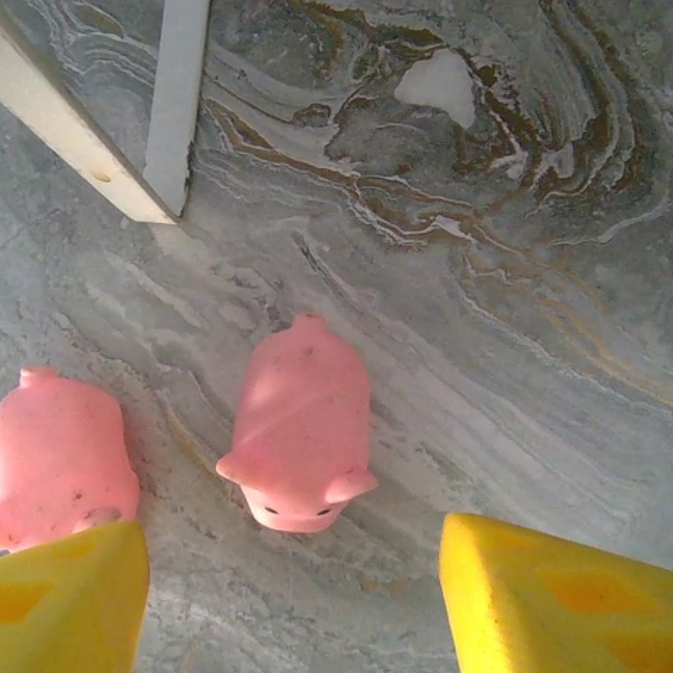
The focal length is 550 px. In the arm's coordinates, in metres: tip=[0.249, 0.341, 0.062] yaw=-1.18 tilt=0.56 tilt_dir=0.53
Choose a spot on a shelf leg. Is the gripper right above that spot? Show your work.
Shelf leg: at (174, 98)
Going straight down, the gripper lands at: (302, 517)
Error right in the picture ≈ -0.032 m
Error up in the picture ≈ 0.103 m
Picture right, in the arm's axes = (cos(yaw), sin(yaw)) = (cos(-1.18), sin(-1.18)) = (0.381, -0.925)
Picture up, in the arm's axes = (-sin(yaw), cos(yaw)) = (0.925, 0.381)
Move = error right × picture right + error up × picture up = -0.032 × (0.381, -0.925) + 0.103 × (0.925, 0.381) = (0.083, 0.069) m
Goal = tip + move = (0.249, 0.341) + (0.083, 0.069) = (0.332, 0.410) m
Distance to move = √(0.083² + 0.069²) = 0.108 m
Lined up (within 0.02 m)? 0.108 ≥ 0.02, so no
